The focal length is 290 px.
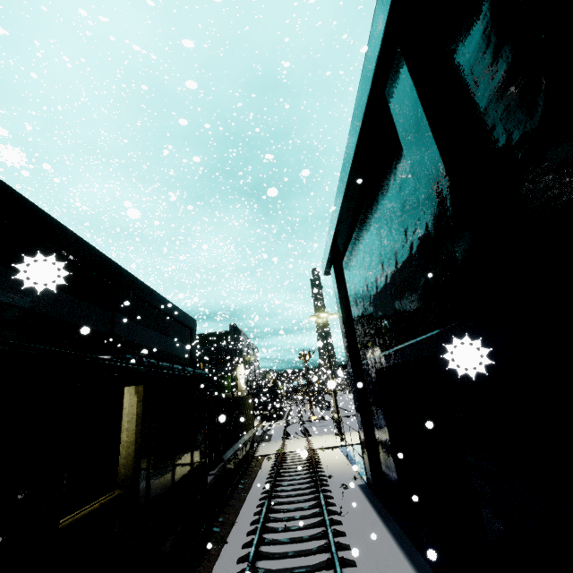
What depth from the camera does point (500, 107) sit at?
387cm

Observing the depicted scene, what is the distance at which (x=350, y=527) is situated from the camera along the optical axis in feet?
28.9

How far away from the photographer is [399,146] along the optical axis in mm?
6918

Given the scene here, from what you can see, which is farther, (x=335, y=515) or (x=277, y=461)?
(x=277, y=461)

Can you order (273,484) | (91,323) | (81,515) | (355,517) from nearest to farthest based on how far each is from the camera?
(81,515) → (355,517) → (91,323) → (273,484)

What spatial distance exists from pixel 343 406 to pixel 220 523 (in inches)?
2117

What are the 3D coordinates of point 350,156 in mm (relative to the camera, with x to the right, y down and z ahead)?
(1817, -3698, 8133)

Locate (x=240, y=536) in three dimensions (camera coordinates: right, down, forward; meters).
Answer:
(-1.46, 7.91, 9.05)

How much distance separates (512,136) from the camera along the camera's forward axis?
3723 mm

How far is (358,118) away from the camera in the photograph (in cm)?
708

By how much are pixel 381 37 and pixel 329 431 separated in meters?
31.6

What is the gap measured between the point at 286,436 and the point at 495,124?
29.3 m

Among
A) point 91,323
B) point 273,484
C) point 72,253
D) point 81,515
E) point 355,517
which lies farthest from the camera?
point 273,484

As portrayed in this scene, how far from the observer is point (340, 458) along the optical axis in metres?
17.5

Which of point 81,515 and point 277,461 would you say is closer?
point 81,515

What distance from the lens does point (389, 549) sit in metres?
7.59

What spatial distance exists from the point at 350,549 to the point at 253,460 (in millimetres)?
13100

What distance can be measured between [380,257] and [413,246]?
2.25 metres

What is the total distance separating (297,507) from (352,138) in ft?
41.2

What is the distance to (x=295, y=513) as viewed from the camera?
33.7 ft

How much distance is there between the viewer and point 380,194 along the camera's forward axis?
8.46m

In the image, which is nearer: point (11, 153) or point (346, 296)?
point (11, 153)

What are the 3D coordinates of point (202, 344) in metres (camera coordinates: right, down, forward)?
(-14.20, 9.79, 48.59)
